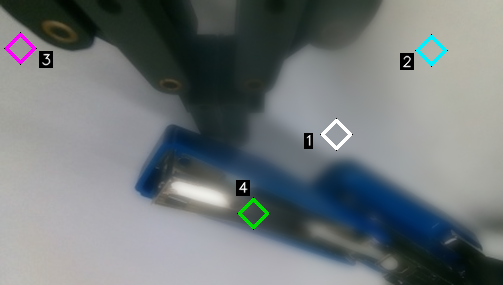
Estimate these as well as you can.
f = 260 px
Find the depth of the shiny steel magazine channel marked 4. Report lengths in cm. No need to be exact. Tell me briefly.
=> Maybe 10 centimetres.
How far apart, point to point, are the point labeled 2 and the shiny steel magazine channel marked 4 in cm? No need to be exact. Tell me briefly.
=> Roughly 10 centimetres.
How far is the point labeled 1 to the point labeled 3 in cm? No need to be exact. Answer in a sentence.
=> It's about 14 centimetres.
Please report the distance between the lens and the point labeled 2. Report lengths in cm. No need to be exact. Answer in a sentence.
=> The point labeled 2 sits about 11 centimetres away.
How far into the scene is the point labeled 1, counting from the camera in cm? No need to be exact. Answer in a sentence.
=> The camera is 13 centimetres from the point labeled 1.
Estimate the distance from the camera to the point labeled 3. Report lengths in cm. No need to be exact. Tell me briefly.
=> Close to 10 centimetres.
